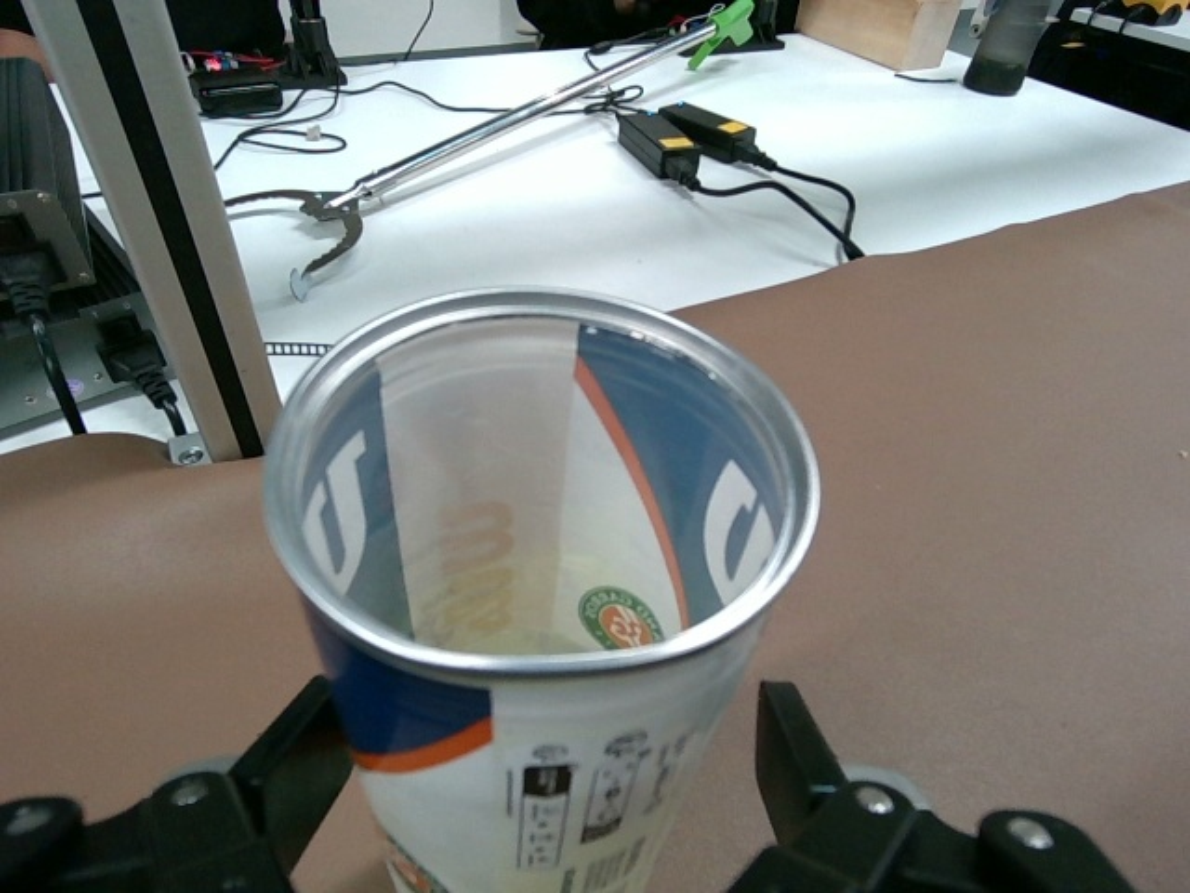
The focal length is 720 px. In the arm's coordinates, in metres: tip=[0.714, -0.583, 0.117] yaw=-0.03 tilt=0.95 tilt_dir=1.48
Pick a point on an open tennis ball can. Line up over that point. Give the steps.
Open tennis ball can: pixel (558, 780)
Spot straight below the gripper: below the image
Offset right in the image: about 0.000 m
Offset up in the image: about -0.038 m (measured in the arm's xy plane; from this camera angle, the point appears above the landing spot)
Image right, in the arm's axes = (cos(yaw), sin(yaw)) = (cos(-0.03), sin(-0.03)) = (1.000, -0.030)
Image up, in the arm's axes = (-sin(yaw), cos(yaw)) = (0.030, 1.000)
Move = offset right * image right + offset up * image up = 0.000 * (1.000, -0.030) + (-0.038) * (0.030, 1.000) = (-0.001, -0.038) m
Target = tip + move = (0.714, -0.583) + (-0.001, -0.038) = (0.713, -0.621) m
Distance to move = sqrt((-0.001)^2 + (-0.038)^2) = 0.038 m
Lined up already (within 0.02 m)? 0.038 >= 0.02, so no
